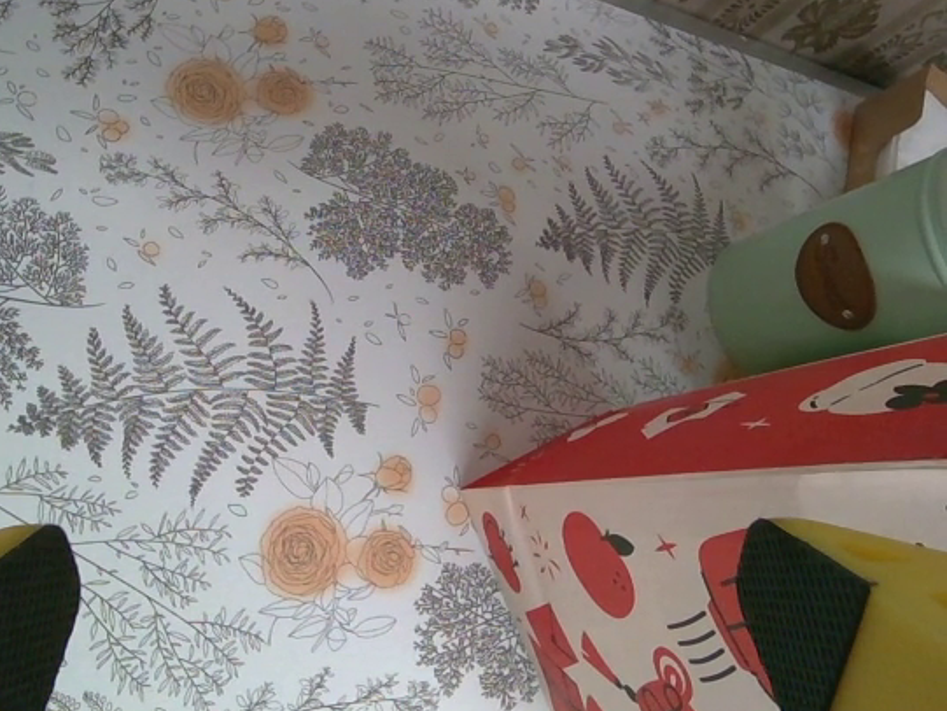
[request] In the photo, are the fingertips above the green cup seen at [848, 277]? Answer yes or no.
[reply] No.
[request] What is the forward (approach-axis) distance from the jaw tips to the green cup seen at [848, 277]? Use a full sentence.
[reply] The along-axis distance from the fingertips to the green cup seen at [848, 277] works out to 256mm.
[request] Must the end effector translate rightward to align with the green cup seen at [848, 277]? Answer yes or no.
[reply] Yes.
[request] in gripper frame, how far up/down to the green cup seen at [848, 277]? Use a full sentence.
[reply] In the gripper's frame, the vertical correction needed to align with the green cup seen at [848, 277] is 70mm down.
